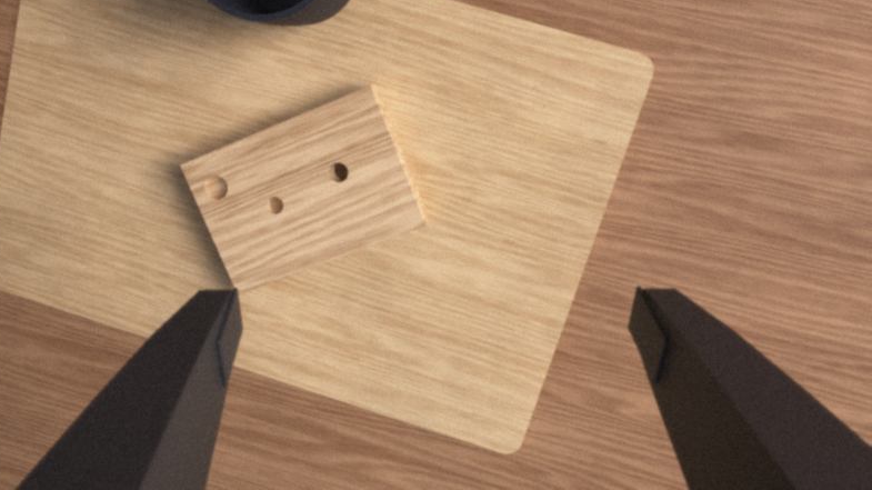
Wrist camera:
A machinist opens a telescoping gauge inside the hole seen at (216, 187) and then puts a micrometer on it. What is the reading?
1.3 cm
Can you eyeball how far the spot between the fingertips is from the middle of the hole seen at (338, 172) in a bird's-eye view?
6.7 cm
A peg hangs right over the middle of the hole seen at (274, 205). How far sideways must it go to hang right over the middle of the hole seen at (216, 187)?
3.3 cm
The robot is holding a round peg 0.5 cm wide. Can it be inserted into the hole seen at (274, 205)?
yes
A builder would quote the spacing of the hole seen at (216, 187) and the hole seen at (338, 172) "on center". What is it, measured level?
6.7 cm
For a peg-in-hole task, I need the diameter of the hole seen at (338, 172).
1.0 cm
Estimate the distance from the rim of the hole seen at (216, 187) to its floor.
0.4 cm
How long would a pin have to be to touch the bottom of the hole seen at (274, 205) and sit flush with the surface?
0.6 cm
